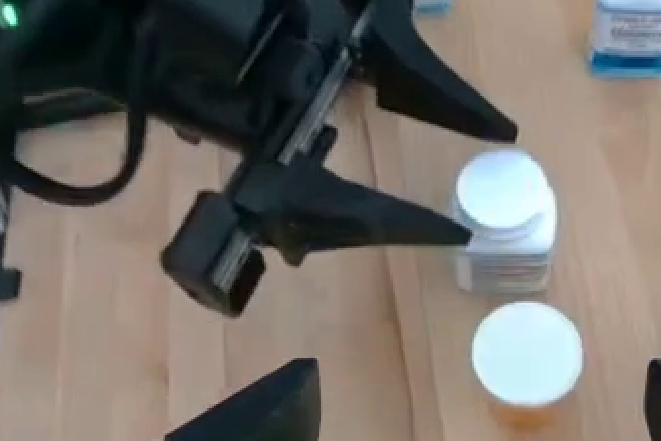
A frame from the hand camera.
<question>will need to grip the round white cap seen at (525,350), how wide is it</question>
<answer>Something like 4.5 centimeters.</answer>
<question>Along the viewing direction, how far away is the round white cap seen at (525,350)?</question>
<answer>Approximately 27.2 centimeters.</answer>
